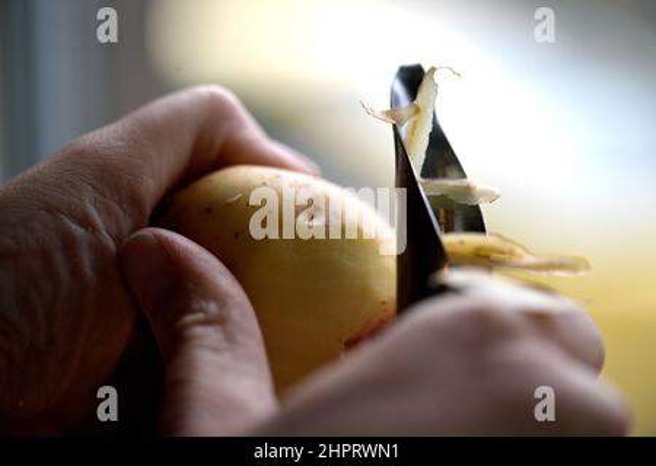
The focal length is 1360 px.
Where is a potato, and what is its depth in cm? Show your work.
Position in the image: (293, 268)
Endpoints: (203, 178), (369, 332)
Size in the image = √((369 − 203)² + (332 − 178)²) = 226 px
Real size ≈ 6.2 cm
Depth = focal length × real size ÷ size in the image = 1360 × 6.2 ÷ 226 = 37.3 cm
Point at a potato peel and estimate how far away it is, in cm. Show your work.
Position in the image: (506, 255)
Endpoints: (443, 243), (588, 270)
Size in the image = √((588 − 443)² + (270 − 243)²) = 147 px
Real size ≈ 3.6 cm
Depth = focal length × real size ÷ size in the image = 1360 × 3.6 ÷ 147 = 33.3 cm
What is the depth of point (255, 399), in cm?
30.3
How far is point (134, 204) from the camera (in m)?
0.393
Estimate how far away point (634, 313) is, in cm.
47.4
